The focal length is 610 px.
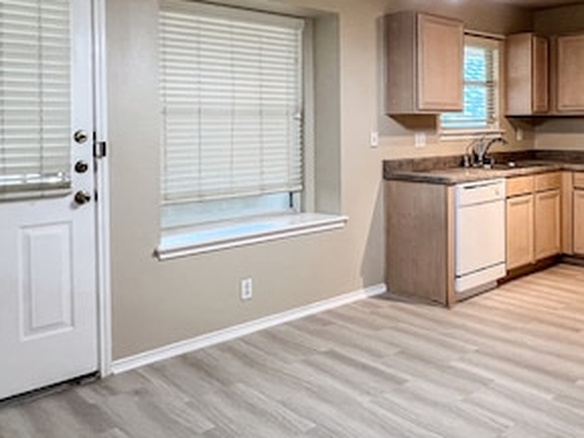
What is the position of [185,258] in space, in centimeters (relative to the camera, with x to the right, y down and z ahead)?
(-59, 20, 376)

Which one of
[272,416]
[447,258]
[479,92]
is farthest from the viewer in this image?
[479,92]

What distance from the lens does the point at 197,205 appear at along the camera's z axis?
4192 millimetres

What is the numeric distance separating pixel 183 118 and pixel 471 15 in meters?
2.86

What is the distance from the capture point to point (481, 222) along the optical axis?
4.48 m

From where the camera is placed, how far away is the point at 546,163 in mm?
5596

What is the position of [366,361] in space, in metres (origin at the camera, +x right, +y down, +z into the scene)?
(0.43, 0.77, 3.48)

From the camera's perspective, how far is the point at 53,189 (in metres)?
3.25

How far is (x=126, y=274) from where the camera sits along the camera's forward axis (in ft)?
11.7

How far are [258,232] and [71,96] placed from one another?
1417 mm

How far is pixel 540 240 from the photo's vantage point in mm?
5096

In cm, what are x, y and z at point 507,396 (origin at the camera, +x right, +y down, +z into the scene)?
(106, 84, 296)

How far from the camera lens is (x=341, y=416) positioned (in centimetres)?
289

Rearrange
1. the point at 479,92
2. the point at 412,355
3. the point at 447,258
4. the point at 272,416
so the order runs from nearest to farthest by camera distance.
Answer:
the point at 272,416
the point at 412,355
the point at 447,258
the point at 479,92

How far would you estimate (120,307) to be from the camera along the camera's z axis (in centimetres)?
356

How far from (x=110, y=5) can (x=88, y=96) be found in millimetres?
503

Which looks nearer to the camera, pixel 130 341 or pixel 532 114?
pixel 130 341

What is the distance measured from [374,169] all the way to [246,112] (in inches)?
42.4

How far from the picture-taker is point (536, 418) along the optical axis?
2732mm

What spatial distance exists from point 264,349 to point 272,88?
1801 mm

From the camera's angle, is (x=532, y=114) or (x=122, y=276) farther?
(x=532, y=114)

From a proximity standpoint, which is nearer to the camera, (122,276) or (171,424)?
(171,424)

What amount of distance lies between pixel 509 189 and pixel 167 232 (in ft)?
8.59
